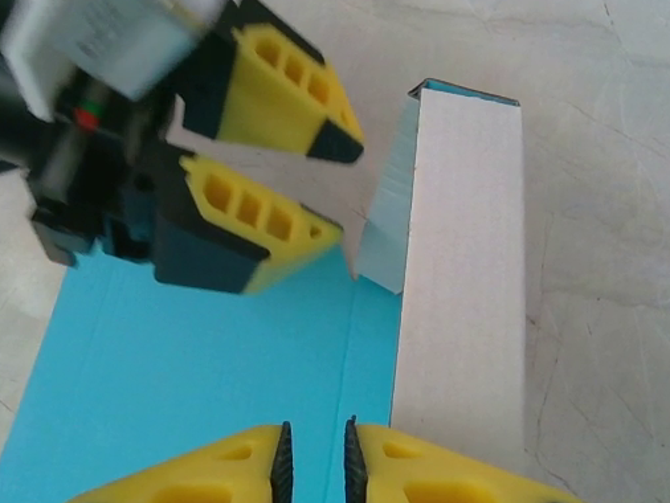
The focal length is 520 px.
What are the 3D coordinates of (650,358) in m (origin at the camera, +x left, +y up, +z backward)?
(-0.133, -0.045, -0.224)

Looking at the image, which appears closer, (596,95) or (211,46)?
(211,46)

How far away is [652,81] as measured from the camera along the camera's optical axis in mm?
285

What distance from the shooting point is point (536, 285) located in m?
0.244

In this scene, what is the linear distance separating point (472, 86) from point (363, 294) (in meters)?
0.140

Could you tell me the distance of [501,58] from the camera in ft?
1.004

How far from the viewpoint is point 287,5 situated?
0.354 m

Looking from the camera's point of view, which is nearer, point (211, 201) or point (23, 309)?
point (211, 201)

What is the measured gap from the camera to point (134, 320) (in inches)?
10.30

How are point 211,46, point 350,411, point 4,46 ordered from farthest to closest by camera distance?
point 350,411 → point 211,46 → point 4,46

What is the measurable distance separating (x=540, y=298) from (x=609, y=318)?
1.15 inches

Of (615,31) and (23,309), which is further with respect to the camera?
(615,31)

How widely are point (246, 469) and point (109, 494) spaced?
0.018 m

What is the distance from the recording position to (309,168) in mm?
291

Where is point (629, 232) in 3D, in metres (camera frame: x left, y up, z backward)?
(-0.138, 0.009, -0.249)

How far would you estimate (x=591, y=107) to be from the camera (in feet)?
0.928

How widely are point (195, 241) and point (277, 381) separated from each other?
107 mm

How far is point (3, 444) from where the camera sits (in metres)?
0.245

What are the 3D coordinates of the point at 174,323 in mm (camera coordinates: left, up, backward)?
(81, -36, -258)

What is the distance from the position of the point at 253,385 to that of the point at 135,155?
0.127m

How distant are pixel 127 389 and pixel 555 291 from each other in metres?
0.207

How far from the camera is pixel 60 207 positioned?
157 mm

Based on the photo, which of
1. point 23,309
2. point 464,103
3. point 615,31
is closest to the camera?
point 464,103
